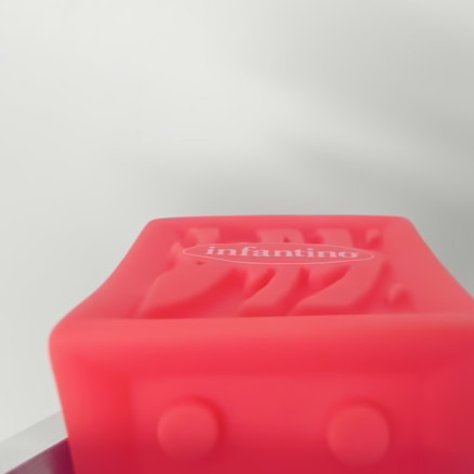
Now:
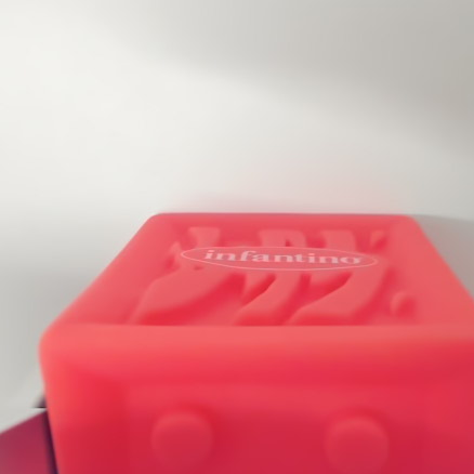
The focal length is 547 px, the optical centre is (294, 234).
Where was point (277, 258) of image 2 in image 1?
moved
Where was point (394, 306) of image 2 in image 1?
moved
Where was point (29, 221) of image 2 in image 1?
out of view
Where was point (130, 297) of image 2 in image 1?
moved
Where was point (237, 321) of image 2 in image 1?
moved
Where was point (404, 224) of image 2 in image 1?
moved
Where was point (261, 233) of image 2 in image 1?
moved
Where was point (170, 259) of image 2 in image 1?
moved
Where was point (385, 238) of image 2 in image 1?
moved
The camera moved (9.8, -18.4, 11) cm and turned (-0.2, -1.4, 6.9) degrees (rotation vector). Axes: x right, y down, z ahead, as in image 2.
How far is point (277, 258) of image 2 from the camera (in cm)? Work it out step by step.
Match in image 1: it moved, so can't triangulate
Estimated depth ~ 9.7 cm
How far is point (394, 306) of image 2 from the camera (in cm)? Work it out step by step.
Match in image 1: it moved, so can't triangulate
Estimated depth ~ 8.2 cm
